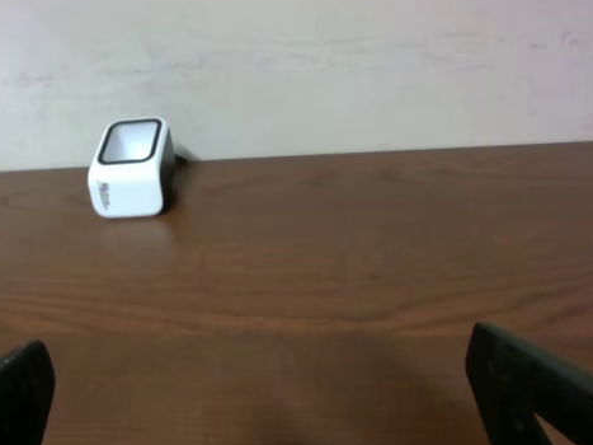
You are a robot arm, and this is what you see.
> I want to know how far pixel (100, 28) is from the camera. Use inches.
20.0
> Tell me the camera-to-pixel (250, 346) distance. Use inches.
12.3
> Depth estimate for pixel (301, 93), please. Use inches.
21.7
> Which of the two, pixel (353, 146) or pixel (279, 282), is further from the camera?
pixel (353, 146)
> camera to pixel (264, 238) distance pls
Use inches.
17.0
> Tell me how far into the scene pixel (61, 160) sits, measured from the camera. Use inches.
24.0
